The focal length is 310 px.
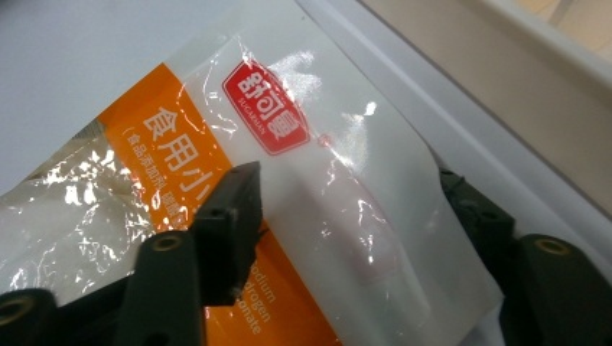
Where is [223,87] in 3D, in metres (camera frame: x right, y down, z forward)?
(-0.035, -0.038, 0.135)

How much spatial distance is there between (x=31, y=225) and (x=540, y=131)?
0.211m

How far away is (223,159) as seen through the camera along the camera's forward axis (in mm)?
122

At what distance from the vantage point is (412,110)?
12.2 centimetres

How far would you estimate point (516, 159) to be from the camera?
0.349 ft

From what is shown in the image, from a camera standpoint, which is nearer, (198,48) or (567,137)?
(567,137)

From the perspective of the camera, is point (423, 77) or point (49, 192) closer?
point (423, 77)

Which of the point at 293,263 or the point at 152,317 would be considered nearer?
the point at 152,317

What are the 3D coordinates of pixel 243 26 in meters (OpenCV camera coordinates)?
(-0.031, -0.073, 0.155)

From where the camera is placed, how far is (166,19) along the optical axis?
0.579ft

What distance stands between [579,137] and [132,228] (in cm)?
14.8

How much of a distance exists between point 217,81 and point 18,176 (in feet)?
0.406

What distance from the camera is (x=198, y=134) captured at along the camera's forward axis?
0.133 m

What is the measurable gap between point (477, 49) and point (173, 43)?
0.147m

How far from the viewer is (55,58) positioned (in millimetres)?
190

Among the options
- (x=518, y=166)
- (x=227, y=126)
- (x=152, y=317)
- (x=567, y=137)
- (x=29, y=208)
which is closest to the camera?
(x=152, y=317)

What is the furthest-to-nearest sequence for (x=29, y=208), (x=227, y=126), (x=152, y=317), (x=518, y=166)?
(x=29, y=208)
(x=227, y=126)
(x=518, y=166)
(x=152, y=317)

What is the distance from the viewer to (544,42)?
65 millimetres

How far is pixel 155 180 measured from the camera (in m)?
0.125

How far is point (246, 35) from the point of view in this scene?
0.499ft

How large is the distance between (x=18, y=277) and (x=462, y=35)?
0.188 meters

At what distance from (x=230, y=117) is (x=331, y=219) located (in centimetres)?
6.2

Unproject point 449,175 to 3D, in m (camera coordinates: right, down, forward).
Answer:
(0.044, 0.000, 0.094)
